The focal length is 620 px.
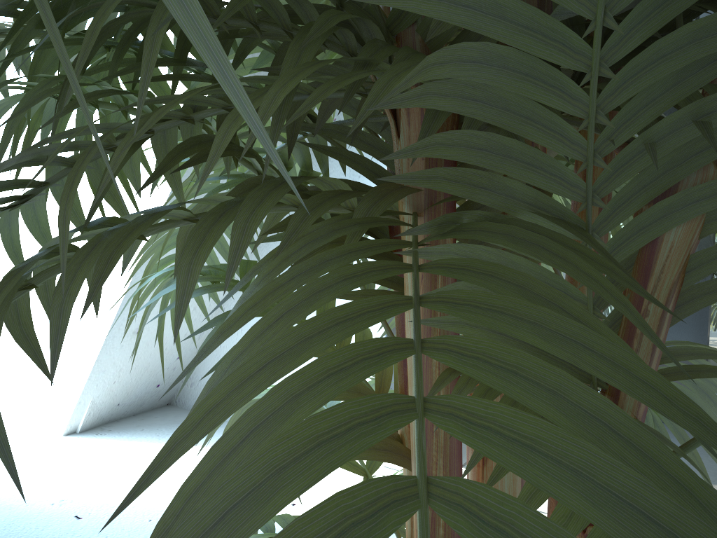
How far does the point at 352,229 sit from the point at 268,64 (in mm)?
396

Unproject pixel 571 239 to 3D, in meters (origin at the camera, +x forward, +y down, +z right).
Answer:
(0.24, -0.01, 0.08)

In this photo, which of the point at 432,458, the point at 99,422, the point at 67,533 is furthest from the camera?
the point at 99,422

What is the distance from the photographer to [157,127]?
0.95ft

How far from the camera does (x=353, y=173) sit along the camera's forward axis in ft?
6.10

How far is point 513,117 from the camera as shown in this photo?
229 mm

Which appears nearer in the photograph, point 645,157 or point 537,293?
point 537,293

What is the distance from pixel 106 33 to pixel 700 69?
10.4 inches

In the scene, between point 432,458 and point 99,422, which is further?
point 99,422

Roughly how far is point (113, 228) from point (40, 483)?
5.81 feet

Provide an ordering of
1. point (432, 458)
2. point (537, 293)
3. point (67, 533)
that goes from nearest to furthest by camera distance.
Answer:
point (537, 293)
point (432, 458)
point (67, 533)

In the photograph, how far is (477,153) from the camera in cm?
23

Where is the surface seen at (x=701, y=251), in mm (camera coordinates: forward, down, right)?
(255, -7, 141)

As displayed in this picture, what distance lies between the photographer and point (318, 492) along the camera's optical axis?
169 centimetres

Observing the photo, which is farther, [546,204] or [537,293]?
[546,204]

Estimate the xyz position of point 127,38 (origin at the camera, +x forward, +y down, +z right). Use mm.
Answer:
(338, -125, -126)

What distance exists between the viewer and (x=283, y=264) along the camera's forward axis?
243 mm

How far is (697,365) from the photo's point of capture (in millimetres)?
368

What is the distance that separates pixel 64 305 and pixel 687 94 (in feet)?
0.82

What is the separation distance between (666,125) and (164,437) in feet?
6.95

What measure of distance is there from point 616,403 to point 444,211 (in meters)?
0.12

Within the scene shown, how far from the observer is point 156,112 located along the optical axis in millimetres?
227

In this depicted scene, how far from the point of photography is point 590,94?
0.21m
